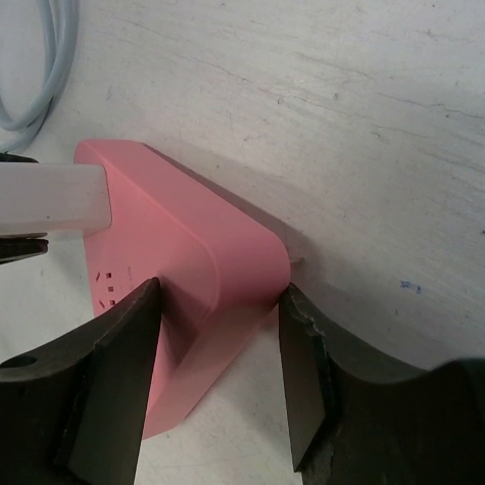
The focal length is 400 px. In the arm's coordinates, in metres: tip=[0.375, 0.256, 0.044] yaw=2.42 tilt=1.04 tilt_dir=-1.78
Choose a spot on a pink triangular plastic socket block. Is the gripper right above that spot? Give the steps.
Pink triangular plastic socket block: at (221, 265)
Spot straight below the gripper: (221, 290)
Error right in the image ≈ 0.021 m
Error up in the image ≈ 0.011 m
Image right, in the arm's axes = (cos(yaw), sin(yaw)) = (cos(2.42), sin(2.42)) = (-0.751, 0.661)
Image up, in the arm's axes = (-sin(yaw), cos(yaw)) = (-0.661, -0.751)
Move = error right · image right + error up · image up = 0.021 · (-0.751, 0.661) + 0.011 · (-0.661, -0.751) = (-0.023, 0.006) m
Target = tip + move = (0.375, 0.256) + (-0.023, 0.006) = (0.352, 0.262) m
Length of the move = √((-0.023)² + 0.006²) = 0.024 m
Lined up (within 0.02 m)? 0.024 ≥ 0.02, so no
